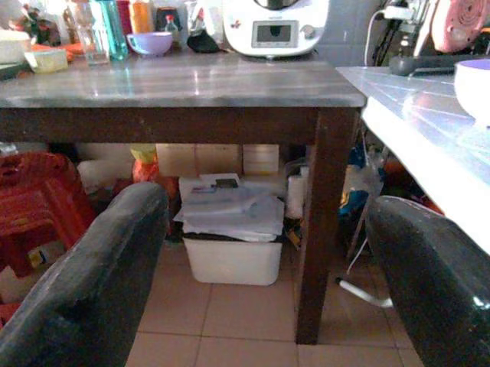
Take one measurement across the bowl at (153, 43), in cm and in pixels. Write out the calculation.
True span: about 11.5 cm
Edge pixels: (129, 43), (171, 43)
Apparent span = 171 - 129 = 42 px
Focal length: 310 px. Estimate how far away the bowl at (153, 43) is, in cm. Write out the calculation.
Distance from the camera = focal length * true span / apparent span = 310 * 11.5 / 42 = 84.9 cm
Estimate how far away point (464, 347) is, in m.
0.061
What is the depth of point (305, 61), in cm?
76.2
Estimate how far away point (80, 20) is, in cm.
71.6
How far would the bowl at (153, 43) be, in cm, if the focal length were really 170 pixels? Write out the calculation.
Distance from the camera = focal length * true span / apparent span = 170 * 11.5 / 42 = 46.5 cm
